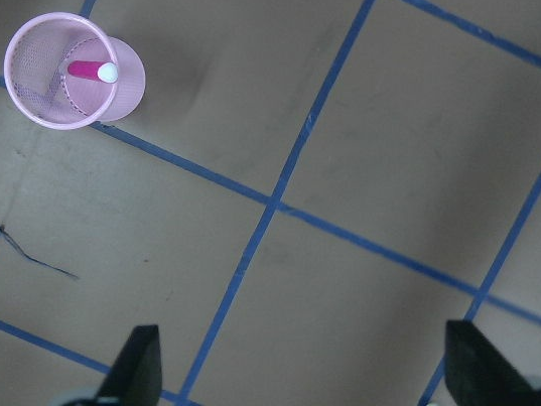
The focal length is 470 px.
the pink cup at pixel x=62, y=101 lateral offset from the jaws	20.5 cm left.
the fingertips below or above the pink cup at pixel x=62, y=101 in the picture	Below.
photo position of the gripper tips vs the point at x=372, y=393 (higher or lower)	Higher.
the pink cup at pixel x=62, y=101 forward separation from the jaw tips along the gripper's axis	29.7 cm.
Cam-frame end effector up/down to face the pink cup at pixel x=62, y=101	Up.
